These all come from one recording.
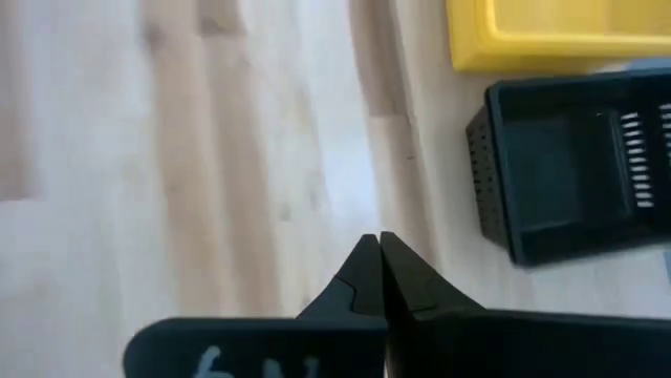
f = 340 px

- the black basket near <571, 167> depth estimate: 28 cm
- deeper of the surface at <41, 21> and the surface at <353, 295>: The surface at <41, 21>
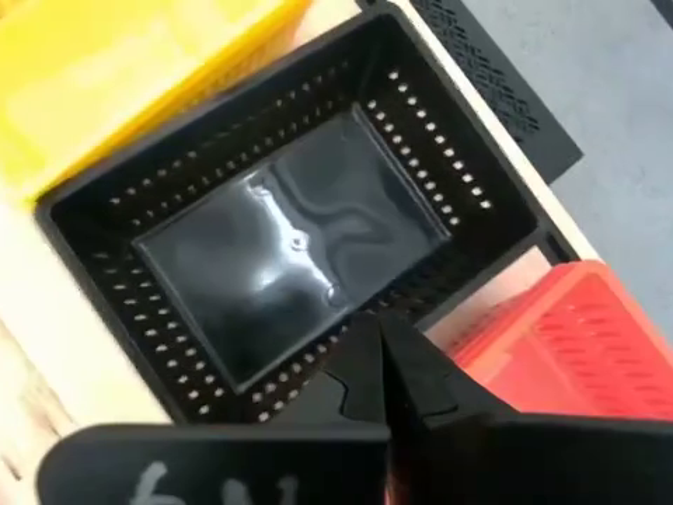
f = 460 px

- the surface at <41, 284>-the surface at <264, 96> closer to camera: The surface at <264, 96>
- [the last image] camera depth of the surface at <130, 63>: 23 cm
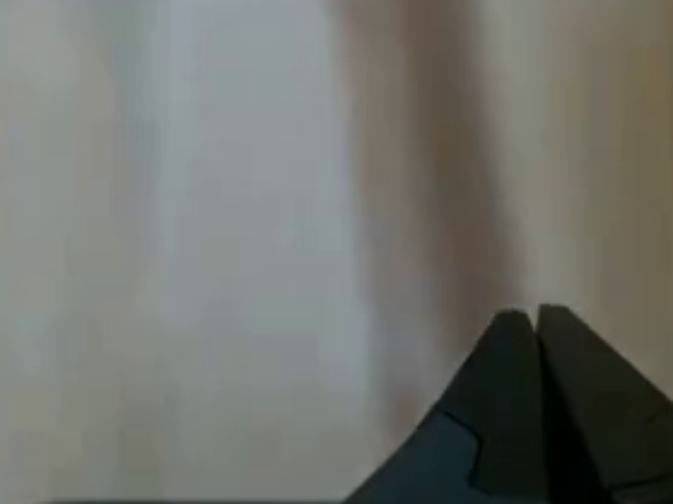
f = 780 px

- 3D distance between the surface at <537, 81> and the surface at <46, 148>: 12 cm
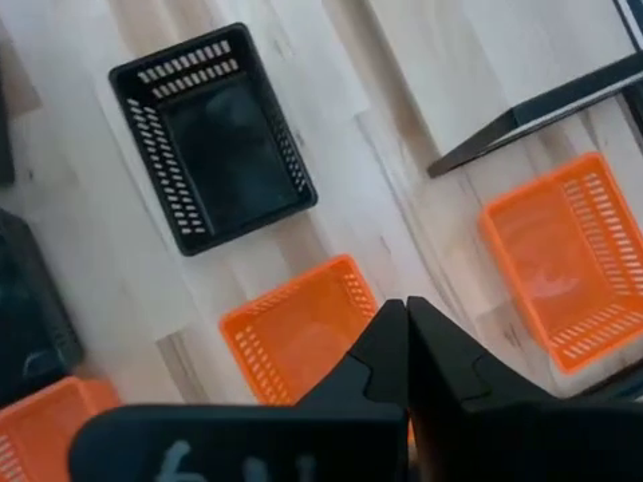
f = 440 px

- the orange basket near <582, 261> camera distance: 38 cm
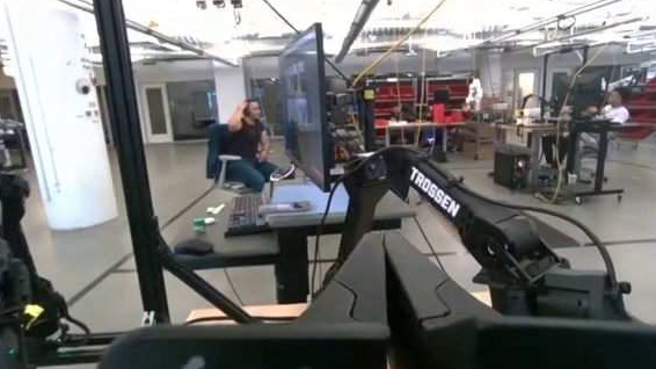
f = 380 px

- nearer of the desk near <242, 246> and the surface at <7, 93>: The desk near <242, 246>
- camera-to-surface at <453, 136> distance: 551 cm
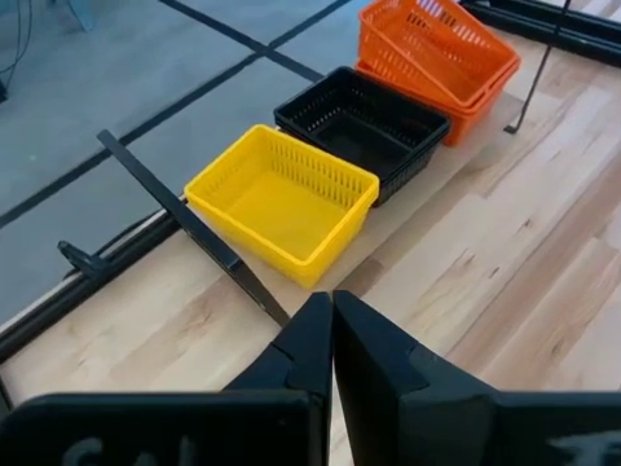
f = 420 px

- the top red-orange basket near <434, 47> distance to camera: 55 cm
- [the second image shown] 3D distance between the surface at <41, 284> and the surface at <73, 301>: 2 cm
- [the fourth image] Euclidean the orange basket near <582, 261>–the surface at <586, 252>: 1 cm
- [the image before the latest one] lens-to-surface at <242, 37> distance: 488 cm
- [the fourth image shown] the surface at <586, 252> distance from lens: 38 cm
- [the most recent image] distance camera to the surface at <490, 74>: 50 cm
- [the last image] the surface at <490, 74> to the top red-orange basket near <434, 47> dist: 9 cm
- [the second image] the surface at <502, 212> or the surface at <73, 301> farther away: The surface at <73, 301>
